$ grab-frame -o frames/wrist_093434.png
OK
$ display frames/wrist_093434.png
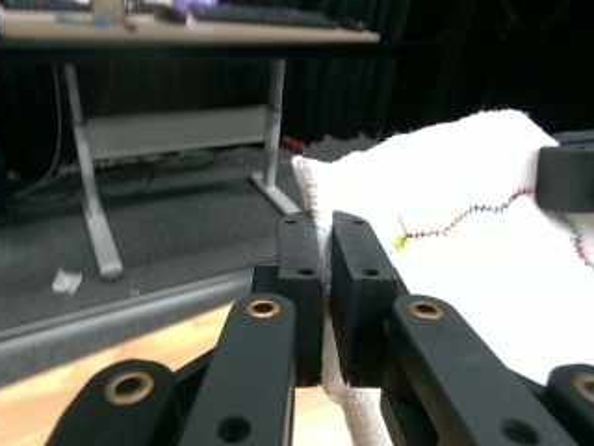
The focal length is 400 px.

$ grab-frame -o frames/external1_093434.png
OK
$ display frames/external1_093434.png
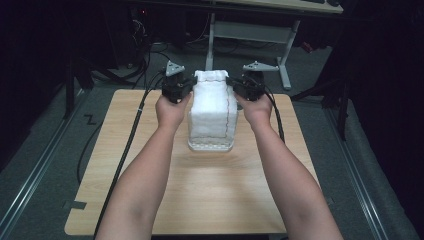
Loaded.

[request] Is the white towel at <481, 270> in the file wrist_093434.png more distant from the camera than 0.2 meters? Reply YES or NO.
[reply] NO.
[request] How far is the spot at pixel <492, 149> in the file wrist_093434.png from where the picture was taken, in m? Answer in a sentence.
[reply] The photo places the spot at pixel <492, 149> in the file wrist_093434.png at a depth of 0.154 meters.
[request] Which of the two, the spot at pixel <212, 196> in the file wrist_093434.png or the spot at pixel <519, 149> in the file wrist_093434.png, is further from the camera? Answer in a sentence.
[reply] For the spot at pixel <212, 196> in the file wrist_093434.png versus the spot at pixel <519, 149> in the file wrist_093434.png, the deeper object is the spot at pixel <212, 196> in the file wrist_093434.png.
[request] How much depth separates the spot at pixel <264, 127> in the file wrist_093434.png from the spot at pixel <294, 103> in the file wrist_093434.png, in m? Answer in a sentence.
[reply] The spot at pixel <294, 103> in the file wrist_093434.png sits deeper in the scene than the spot at pixel <264, 127> in the file wrist_093434.png, by 0.499 meters.
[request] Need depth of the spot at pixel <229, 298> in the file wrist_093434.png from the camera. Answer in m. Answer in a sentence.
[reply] The distance from the camera to the spot at pixel <229, 298> in the file wrist_093434.png is 1.261 meters.
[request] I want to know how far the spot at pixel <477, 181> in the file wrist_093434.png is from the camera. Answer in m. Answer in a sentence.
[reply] The photo places the spot at pixel <477, 181> in the file wrist_093434.png at a depth of 0.151 meters.
